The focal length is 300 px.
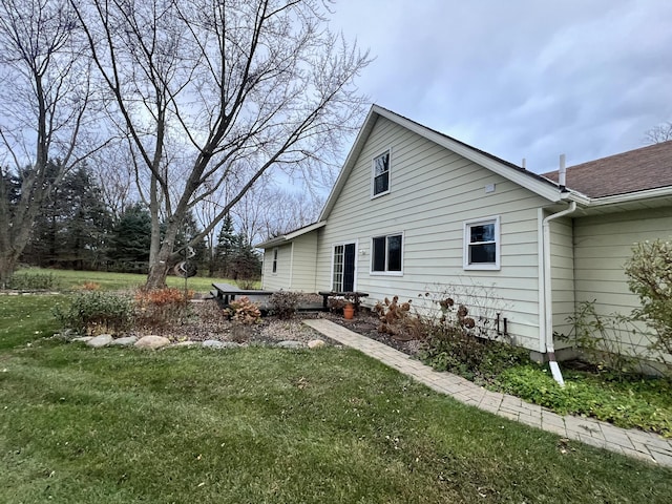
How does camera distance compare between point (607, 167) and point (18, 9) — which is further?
point (18, 9)

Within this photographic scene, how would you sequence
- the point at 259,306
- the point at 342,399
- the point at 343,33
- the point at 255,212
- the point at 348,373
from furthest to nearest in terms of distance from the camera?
1. the point at 255,212
2. the point at 343,33
3. the point at 259,306
4. the point at 348,373
5. the point at 342,399

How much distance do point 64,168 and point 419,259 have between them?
52.4 feet

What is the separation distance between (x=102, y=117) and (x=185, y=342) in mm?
12810

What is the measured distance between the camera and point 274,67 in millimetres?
10398

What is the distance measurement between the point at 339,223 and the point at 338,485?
9868 mm

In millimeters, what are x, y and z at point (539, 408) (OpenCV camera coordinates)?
(2278, 1760, 3379)

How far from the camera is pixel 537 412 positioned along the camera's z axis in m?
3.29

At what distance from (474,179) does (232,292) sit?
20.8 ft

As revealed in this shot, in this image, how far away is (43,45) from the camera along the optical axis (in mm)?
10773

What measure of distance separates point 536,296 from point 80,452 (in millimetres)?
5828

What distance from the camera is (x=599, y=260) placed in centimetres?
499

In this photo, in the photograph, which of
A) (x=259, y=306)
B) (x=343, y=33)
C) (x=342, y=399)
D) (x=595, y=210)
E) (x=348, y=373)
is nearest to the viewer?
(x=342, y=399)

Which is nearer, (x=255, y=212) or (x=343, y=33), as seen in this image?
(x=343, y=33)

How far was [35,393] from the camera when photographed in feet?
10.6

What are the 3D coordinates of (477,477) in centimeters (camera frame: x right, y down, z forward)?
(103, 164, 220)

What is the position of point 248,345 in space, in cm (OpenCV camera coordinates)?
(-151, 162, 520)

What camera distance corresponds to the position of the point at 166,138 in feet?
40.6

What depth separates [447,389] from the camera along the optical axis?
3.79m

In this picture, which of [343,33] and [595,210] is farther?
[343,33]

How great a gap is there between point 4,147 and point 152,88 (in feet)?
27.2

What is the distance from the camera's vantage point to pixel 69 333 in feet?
17.6

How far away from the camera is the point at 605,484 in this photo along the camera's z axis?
2.16m
